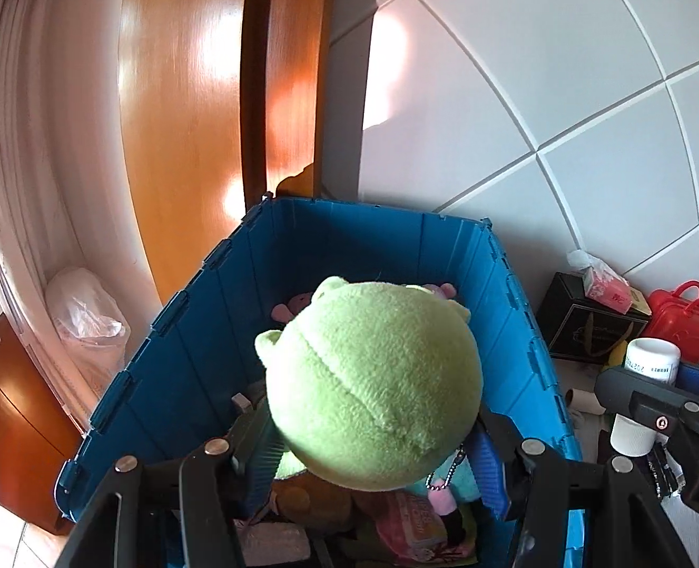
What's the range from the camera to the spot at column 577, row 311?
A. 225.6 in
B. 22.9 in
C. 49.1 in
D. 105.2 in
B
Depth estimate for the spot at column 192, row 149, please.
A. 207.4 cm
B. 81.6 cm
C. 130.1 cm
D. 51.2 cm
D
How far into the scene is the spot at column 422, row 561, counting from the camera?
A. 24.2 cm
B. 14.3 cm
A
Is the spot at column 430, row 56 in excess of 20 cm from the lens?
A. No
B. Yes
B
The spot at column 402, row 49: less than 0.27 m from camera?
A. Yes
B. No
B
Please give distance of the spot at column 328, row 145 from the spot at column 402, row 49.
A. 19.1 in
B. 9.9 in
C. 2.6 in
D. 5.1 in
B
